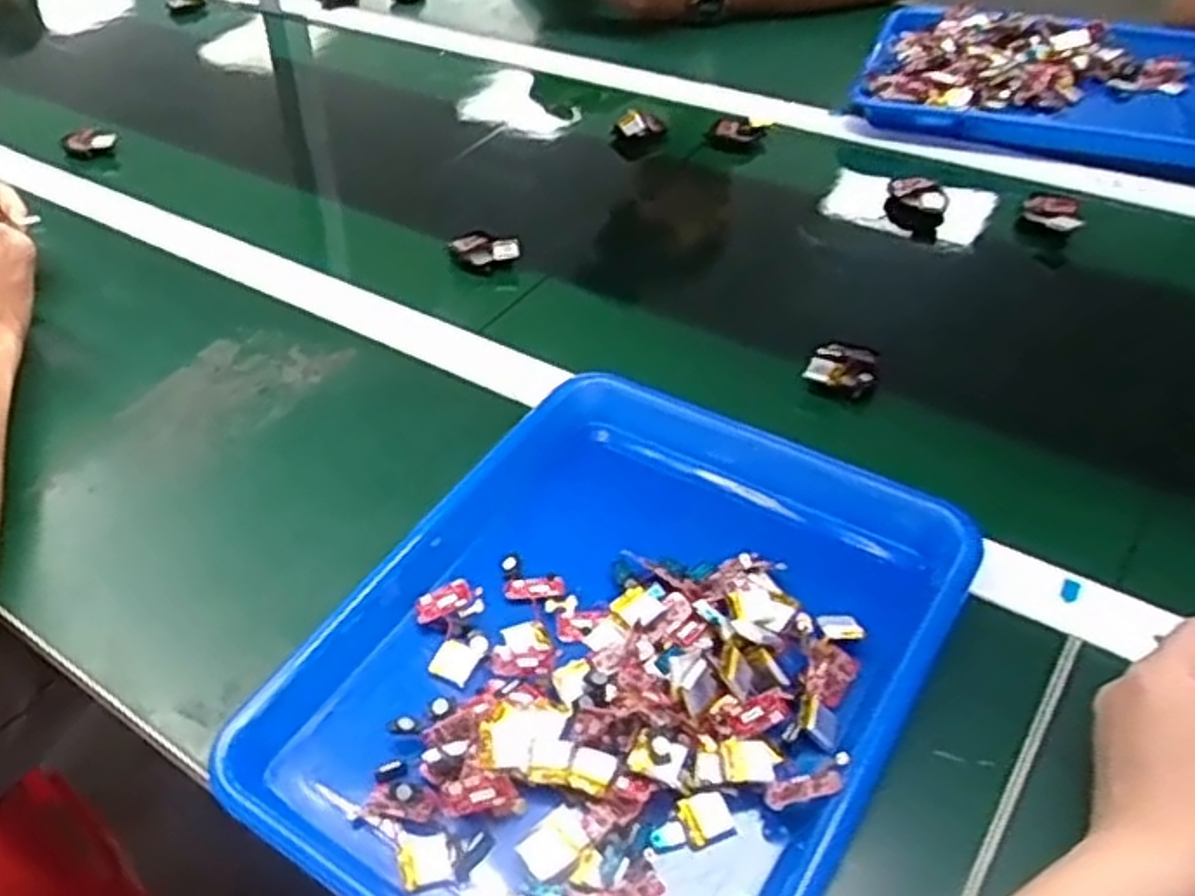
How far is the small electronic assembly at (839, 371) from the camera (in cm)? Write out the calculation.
Edge pixels: (801, 373), (879, 373)
True size: about 4.7 cm
Apparent size = 879 - 801 = 78 px
Focal length: about 1010 px
Depth = focal length * true size / apparent size = 1010 * 4.7 / 78 = 60.9 cm
